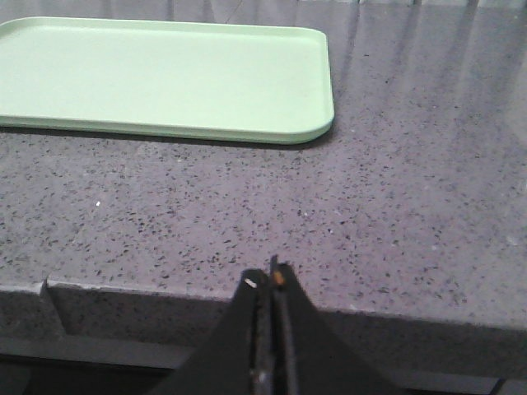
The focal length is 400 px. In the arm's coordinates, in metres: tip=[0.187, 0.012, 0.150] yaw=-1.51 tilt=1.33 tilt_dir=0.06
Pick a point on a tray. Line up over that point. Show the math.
Tray: at (236, 82)
Where the gripper would land: (273, 389)
Gap right in the image ~ -0.027 m
Gap up in the image ~ 0.277 m
Image right, in the arm's axes = (cos(yaw), sin(yaw)) = (cos(-1.51), sin(-1.51)) = (0.061, -0.998)
Image up, in the arm's axes = (-sin(yaw), cos(yaw)) = (0.998, 0.061)
Move = gap right * image right + gap up * image up = -0.027 * (0.061, -0.998) + 0.277 * (0.998, 0.061) = (0.275, 0.044) m
Target = tip + move = (0.187, 0.012) + (0.275, 0.044) = (0.462, 0.056) m
Length of the move = sqrt(0.275**2 + 0.044**2) = 0.278 m
Lined up already (within 0.02 m)? 0.278 >= 0.02, so no
